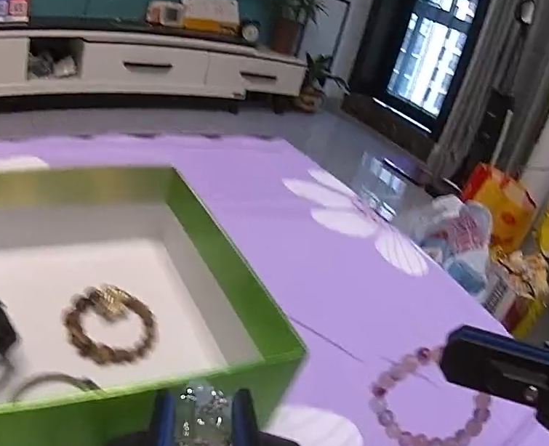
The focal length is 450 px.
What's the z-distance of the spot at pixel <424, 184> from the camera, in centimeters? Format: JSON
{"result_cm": 225.9}
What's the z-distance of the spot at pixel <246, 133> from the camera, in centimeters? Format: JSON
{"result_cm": 212.3}
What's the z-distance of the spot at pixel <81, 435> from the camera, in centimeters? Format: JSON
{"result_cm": 16.5}
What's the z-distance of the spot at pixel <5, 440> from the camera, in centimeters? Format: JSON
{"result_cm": 14.3}
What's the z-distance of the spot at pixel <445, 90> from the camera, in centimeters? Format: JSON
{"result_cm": 270.9}
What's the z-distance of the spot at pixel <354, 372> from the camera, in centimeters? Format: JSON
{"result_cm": 32.0}
